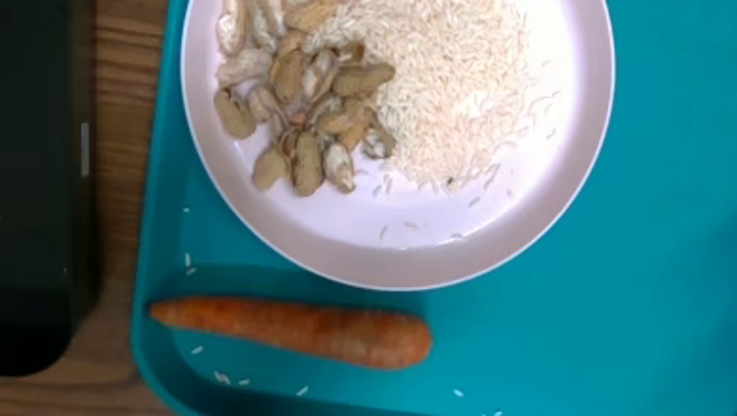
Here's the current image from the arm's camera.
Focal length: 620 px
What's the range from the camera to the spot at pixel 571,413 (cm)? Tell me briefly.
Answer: Relative to the camera, the spot at pixel 571,413 sits at a depth of 31.0 cm.
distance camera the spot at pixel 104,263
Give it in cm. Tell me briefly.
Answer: The spot at pixel 104,263 lies at roughly 29.4 cm from the camera.
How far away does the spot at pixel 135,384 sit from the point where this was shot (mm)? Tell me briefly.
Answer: The spot at pixel 135,384 appears at a camera distance of 302 mm.
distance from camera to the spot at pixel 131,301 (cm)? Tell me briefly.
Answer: The camera is separated from the spot at pixel 131,301 by 29.7 cm.
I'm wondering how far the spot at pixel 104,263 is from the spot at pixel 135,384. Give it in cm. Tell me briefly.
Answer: Going straight from the spot at pixel 135,384 to the spot at pixel 104,263 covers 6.1 cm.
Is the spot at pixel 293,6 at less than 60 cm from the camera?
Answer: yep
